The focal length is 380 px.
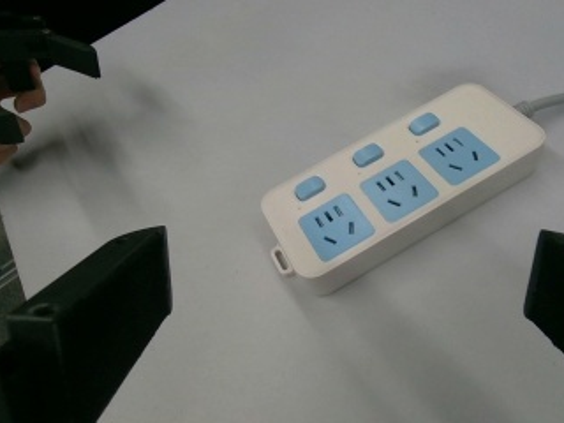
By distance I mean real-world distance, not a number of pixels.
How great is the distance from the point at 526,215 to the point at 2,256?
63.56 inches

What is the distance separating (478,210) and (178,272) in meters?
0.201

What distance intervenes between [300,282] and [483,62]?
0.738ft

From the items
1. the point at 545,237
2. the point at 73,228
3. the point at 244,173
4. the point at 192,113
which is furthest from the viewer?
the point at 192,113

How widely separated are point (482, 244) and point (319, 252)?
3.74 inches

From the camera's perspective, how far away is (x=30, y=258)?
32.1cm

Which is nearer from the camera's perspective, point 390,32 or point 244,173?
point 244,173

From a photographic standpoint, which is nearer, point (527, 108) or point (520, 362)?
point (520, 362)

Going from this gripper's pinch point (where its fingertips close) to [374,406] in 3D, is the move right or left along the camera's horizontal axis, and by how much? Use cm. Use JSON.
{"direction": "right", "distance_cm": 3.0}

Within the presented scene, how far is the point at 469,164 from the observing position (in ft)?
0.696

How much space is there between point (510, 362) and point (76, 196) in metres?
0.349

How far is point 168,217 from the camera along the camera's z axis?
30.2 centimetres

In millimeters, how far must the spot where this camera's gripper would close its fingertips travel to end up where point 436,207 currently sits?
116

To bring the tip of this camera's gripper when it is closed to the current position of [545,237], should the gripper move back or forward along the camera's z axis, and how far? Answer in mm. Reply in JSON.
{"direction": "back", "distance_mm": 27}

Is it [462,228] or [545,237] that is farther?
[462,228]

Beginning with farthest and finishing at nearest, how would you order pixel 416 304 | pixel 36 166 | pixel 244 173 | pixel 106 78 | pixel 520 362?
pixel 106 78
pixel 36 166
pixel 244 173
pixel 416 304
pixel 520 362

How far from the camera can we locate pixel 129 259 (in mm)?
80

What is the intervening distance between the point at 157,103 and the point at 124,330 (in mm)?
355

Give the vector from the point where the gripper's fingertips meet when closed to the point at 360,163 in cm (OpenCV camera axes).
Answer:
(3.2, -3.6, 12.2)

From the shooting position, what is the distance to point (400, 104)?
292mm

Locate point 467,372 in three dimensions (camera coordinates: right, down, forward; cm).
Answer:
(9.2, 8.0, 18.2)

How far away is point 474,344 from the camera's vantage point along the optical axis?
0.188 m

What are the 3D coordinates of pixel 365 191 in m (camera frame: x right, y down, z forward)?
(0.050, -0.012, 0.223)

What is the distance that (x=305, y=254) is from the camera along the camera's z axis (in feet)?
0.699

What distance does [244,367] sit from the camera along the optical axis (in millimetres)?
220

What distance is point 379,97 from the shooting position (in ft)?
0.996

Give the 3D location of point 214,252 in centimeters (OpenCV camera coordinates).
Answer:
(-4.6, 2.9, 27.0)
